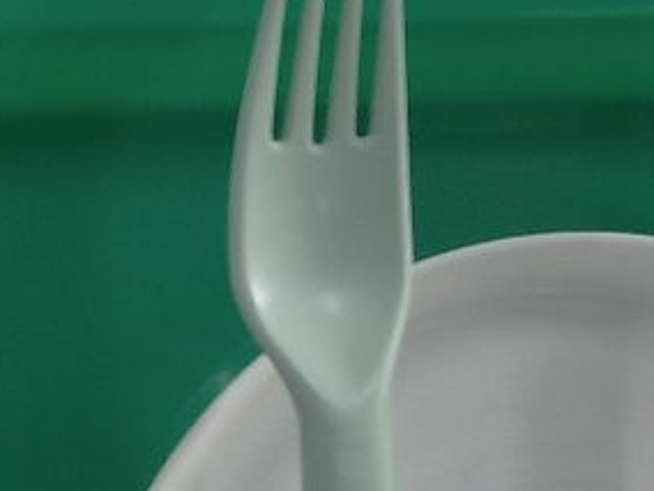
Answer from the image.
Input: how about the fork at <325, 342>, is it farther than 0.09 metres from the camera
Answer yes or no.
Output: Yes
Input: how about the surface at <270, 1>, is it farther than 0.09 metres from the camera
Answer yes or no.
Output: Yes
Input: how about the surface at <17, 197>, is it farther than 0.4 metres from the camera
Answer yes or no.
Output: No
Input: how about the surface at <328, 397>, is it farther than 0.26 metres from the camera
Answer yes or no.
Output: No
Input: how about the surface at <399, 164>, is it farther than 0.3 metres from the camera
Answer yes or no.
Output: No
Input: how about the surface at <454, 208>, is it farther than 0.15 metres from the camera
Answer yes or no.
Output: Yes
